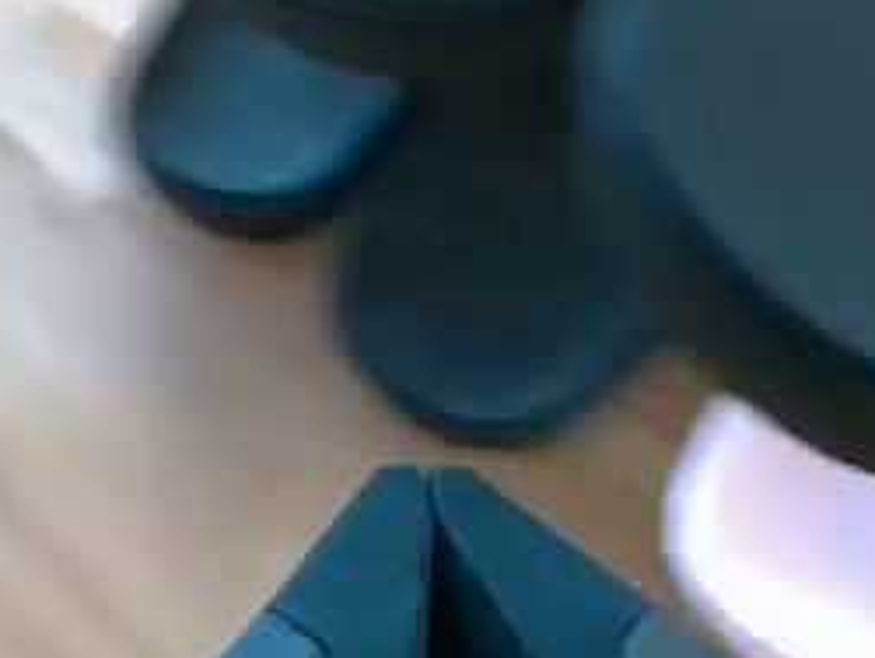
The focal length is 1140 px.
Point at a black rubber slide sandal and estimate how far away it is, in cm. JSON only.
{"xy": [260, 127], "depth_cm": 31.7}
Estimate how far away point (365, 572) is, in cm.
8.1
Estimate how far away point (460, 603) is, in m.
0.085
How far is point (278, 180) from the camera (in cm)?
31.0
